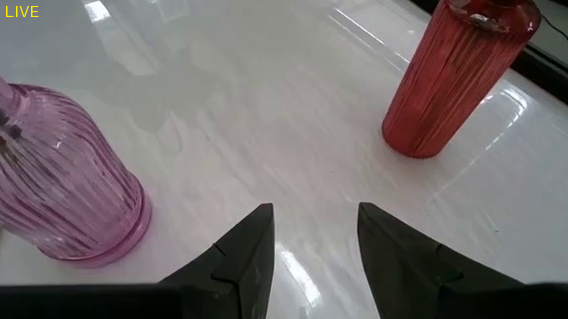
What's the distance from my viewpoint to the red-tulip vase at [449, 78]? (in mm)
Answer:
roughly 190 mm
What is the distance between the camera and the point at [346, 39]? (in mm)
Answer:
roughly 337 mm
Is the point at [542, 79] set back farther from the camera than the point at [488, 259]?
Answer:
yes
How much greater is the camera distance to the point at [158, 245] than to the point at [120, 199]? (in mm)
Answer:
roughly 29 mm
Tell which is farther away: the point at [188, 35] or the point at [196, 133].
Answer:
the point at [188, 35]
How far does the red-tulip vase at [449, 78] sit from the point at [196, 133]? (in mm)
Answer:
roughly 187 mm
